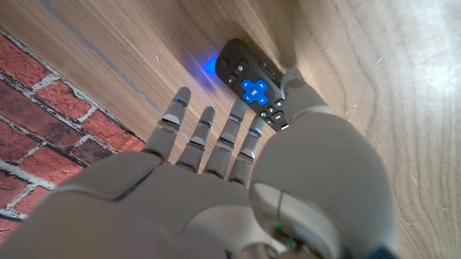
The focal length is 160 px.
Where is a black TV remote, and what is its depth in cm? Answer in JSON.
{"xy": [243, 72], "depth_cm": 13.2}
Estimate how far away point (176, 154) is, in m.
0.46
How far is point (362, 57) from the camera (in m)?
0.11
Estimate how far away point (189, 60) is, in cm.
18.2
